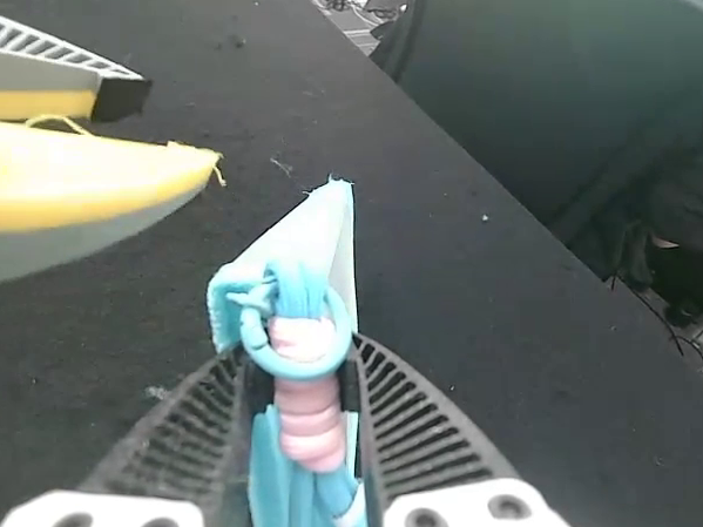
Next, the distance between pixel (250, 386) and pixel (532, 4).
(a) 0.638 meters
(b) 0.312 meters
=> a
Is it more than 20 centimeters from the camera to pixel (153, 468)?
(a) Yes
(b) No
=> b
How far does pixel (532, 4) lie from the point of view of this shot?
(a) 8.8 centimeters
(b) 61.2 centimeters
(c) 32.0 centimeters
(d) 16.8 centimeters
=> b
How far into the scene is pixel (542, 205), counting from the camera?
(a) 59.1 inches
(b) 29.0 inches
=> b
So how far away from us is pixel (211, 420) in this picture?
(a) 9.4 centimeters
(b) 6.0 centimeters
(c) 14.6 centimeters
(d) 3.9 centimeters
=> a
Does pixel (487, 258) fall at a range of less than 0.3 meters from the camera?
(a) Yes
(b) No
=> b
